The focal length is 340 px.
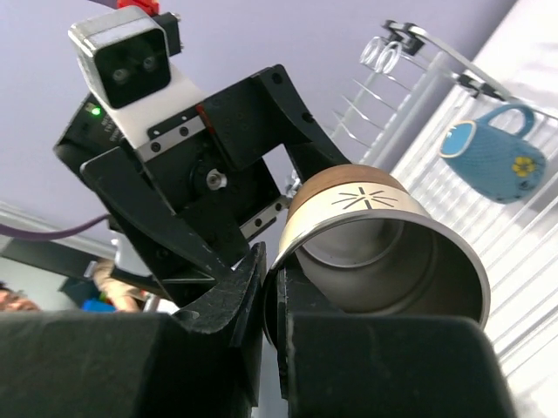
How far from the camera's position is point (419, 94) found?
1.419 ft

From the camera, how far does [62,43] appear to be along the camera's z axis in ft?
2.051

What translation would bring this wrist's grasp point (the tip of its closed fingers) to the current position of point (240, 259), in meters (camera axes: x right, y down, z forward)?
(-0.025, 0.016, 0.077)

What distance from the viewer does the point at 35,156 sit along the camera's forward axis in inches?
28.30

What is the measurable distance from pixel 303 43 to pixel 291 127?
1.736ft

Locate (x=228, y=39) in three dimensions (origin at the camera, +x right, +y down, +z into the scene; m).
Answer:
(-0.110, -0.322, 0.653)

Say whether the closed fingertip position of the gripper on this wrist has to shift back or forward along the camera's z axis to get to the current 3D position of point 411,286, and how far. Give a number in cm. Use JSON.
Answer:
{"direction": "forward", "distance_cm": 2.1}

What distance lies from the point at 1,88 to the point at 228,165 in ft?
2.272

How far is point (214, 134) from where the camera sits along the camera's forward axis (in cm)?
21.6

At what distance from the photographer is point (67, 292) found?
2.563 metres

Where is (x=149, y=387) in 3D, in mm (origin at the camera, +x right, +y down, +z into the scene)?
(-12, 17, 31)

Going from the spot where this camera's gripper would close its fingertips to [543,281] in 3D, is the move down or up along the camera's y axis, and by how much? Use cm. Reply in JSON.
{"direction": "down", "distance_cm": 7.1}

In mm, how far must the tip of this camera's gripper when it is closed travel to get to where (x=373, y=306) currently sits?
64

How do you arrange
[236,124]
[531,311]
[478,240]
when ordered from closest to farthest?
[236,124]
[531,311]
[478,240]

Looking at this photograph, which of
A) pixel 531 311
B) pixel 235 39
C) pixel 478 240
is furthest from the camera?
pixel 235 39

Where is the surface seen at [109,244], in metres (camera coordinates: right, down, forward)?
(-0.427, 0.091, 0.823)

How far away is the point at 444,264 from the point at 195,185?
15.0 cm

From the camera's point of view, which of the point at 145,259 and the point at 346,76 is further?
the point at 346,76

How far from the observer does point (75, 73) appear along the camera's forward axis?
0.651 m

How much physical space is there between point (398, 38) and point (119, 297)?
1274mm

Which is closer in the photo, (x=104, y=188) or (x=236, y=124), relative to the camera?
(x=104, y=188)

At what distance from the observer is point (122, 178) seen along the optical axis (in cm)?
17.4

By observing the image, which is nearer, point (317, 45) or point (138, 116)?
point (138, 116)

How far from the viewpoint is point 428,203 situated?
2.074ft

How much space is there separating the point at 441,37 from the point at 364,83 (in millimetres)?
177

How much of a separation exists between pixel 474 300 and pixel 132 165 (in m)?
0.171

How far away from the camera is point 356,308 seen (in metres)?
0.171
